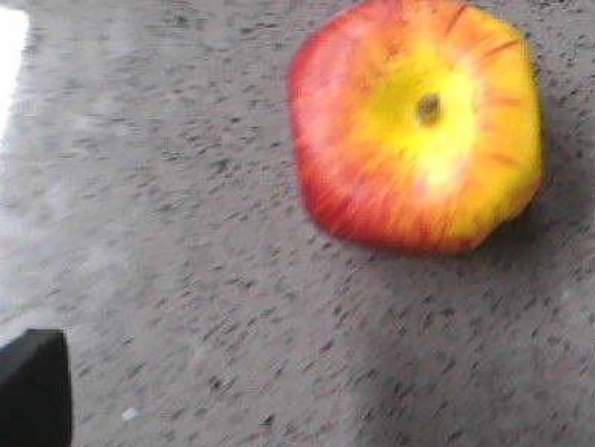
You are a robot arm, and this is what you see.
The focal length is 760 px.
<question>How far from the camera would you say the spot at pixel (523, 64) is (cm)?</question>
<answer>In camera coordinates, the spot at pixel (523, 64) has a depth of 17.9 centimeters.</answer>
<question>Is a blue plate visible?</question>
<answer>no</answer>
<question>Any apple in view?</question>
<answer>yes</answer>
